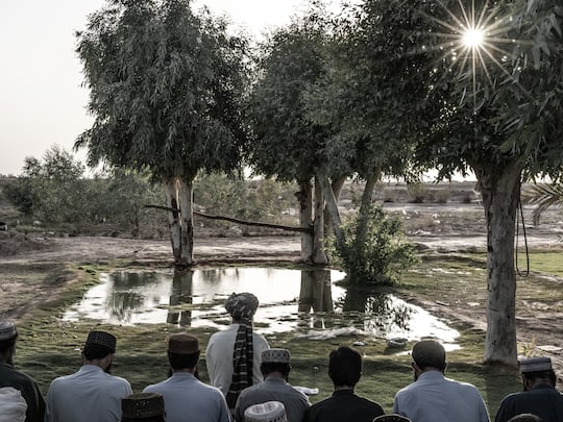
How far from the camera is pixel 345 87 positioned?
12.0 metres

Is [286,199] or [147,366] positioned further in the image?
[286,199]

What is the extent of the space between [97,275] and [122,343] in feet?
37.1

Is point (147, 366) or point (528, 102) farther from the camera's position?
point (147, 366)

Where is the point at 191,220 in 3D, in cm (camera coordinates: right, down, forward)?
(-362, 38, 2809)

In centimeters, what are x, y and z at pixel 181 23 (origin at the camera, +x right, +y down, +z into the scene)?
(-361, -680, 2528)

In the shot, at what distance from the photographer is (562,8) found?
541 cm

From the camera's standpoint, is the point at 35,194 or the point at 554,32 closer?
the point at 554,32

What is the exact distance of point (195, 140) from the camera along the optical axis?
25.9 meters

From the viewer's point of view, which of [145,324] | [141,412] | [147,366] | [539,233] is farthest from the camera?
[539,233]

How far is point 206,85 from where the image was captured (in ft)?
87.4

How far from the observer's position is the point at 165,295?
20670 mm

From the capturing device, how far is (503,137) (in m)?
10.1

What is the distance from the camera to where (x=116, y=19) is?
2586 centimetres

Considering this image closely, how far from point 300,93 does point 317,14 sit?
3.85 m

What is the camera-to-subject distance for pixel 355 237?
22193mm

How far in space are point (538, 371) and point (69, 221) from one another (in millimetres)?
42244

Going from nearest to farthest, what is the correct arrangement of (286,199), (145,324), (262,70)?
(145,324) < (262,70) < (286,199)

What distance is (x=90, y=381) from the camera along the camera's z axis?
5.10 meters

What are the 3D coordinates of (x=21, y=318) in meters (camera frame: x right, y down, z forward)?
(-5.88, 2.43, 15.62)

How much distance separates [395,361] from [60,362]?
18.2ft

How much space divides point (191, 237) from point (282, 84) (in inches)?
292

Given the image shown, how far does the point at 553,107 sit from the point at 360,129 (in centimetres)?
599
